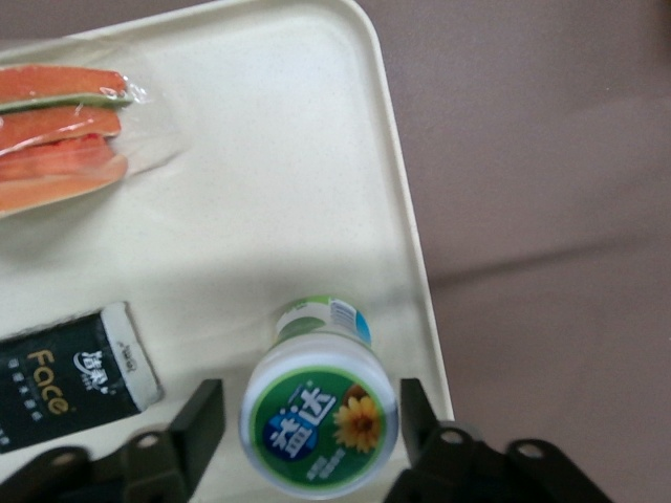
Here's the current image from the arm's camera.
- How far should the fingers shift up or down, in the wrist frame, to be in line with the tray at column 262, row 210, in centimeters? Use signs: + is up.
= 6.8
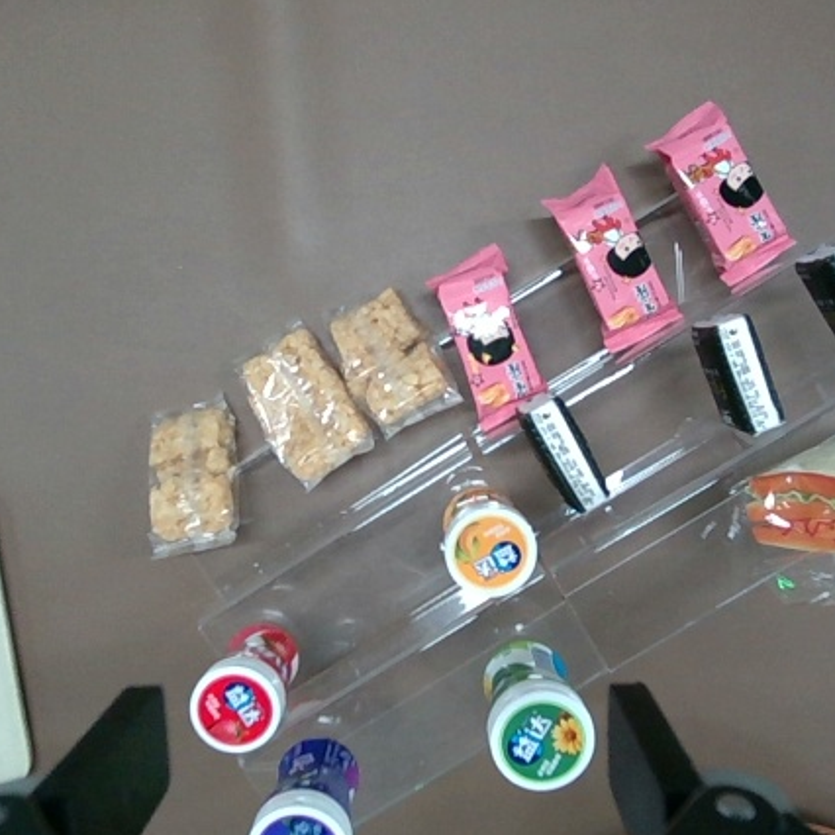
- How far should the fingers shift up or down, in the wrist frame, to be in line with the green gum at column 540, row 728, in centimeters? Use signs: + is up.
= -12.9
